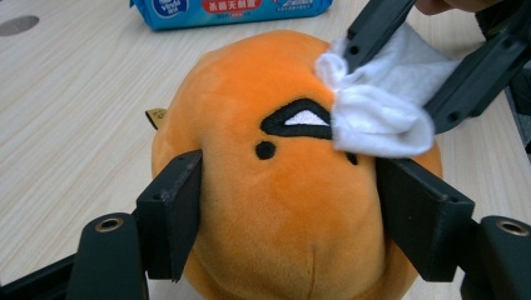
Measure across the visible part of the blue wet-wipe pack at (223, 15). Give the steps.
True span ≈ 18.4 cm
Endpoints: (142, 15), (314, 15)
Span in the image = 314 − 142 = 172 px
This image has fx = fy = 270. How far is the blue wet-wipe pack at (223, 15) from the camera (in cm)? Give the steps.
Distance from the camera = focal length × true span / span in the image = 270 × 18.4 / 172 = 28.9 cm
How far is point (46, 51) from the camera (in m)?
0.289
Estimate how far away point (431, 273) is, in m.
0.067
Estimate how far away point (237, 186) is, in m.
0.077
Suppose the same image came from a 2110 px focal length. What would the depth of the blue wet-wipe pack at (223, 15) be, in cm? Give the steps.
Distance from the camera = focal length × true span / span in the image = 2110 × 18.4 / 172 = 225.7 cm
